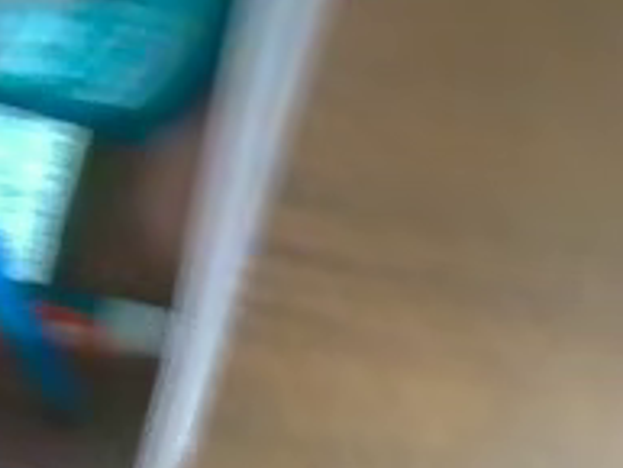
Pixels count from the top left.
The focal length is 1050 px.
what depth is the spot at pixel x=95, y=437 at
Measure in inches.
13.4 inches
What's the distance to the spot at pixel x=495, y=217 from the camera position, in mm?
369 millimeters
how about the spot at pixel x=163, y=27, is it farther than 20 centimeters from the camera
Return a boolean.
true
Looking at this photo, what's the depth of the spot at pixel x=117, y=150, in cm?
37.3 centimeters
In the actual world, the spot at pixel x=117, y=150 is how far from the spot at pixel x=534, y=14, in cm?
15.4 centimeters
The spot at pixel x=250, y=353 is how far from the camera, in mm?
377 millimeters
